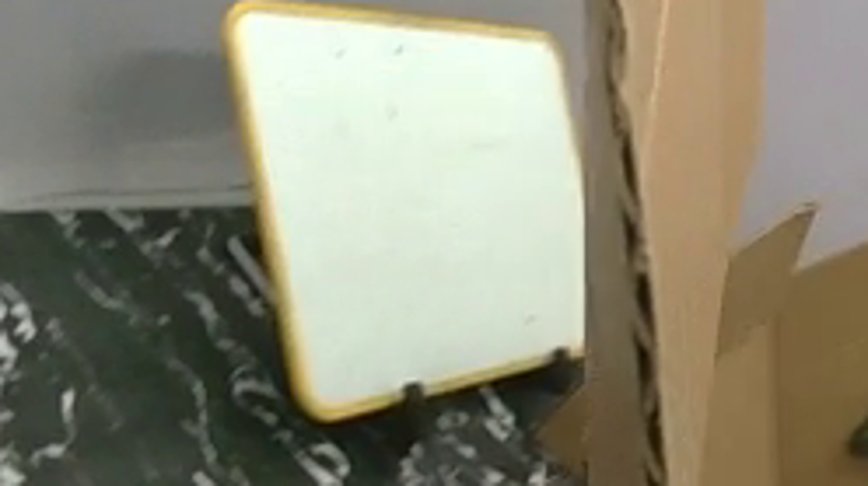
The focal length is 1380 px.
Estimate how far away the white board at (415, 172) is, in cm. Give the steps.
Actual size ≈ 21.0 cm
Opposite edges: (387, 15), (455, 387)
Apparent size = sqrt((455 - 387)^2 + (387 - 15)^2) = 378 px
Distance from the camera = focal length * actual size / apparent size = 1380 * 21.0 / 378 = 76.7 cm
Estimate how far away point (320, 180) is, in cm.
69.7
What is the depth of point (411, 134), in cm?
76.5
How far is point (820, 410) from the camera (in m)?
0.54
